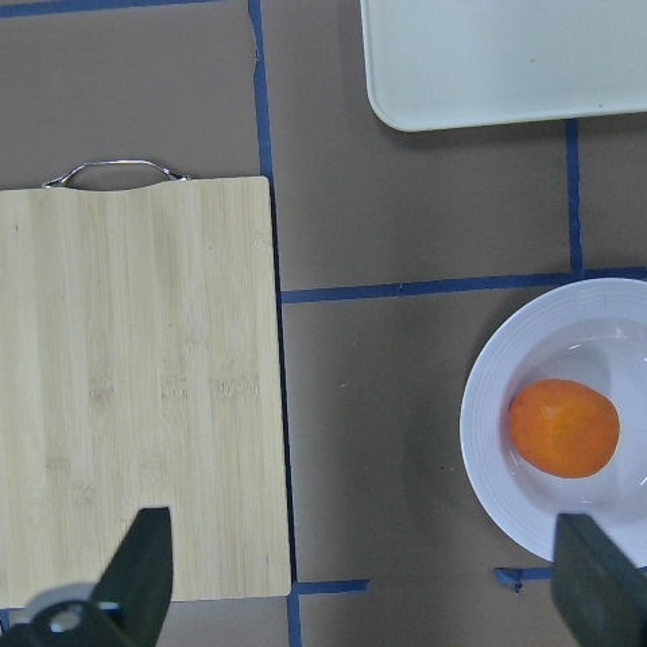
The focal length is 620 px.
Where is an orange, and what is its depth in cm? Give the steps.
Pixel: (564, 425)
Opposite edges: (541, 469), (583, 386)
Apparent span = sqrt((583 - 541)^2 + (469 - 386)^2) = 93 px
Real span ≈ 6.7 cm
Distance = focal length * real span / apparent span = 620 * 6.7 / 93 = 44.7 cm
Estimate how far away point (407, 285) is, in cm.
50.3
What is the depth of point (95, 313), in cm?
49.8
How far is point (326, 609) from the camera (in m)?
0.52
